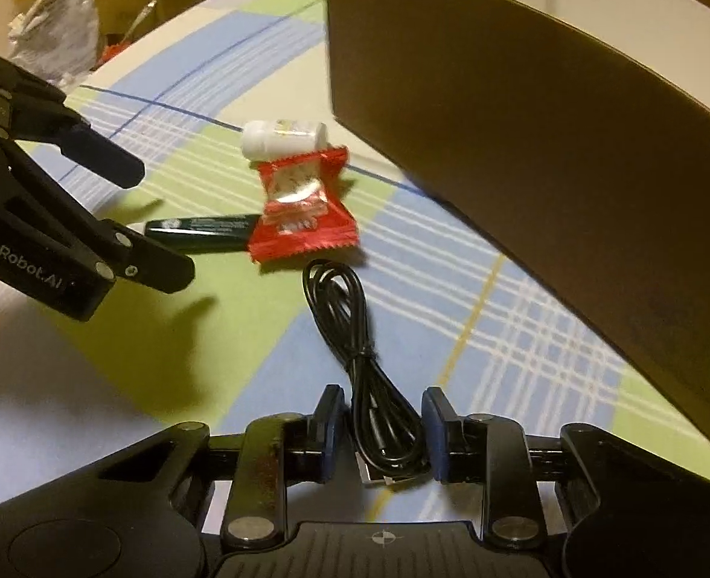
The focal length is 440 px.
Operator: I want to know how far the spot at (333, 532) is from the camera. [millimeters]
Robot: 58 mm
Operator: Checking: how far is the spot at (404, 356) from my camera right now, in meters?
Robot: 0.190 m
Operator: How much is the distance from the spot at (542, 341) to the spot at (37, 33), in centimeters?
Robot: 117.8 cm
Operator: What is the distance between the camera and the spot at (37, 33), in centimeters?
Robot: 73.8 cm
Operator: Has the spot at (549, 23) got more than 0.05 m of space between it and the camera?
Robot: yes
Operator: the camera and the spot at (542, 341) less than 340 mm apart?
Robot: yes
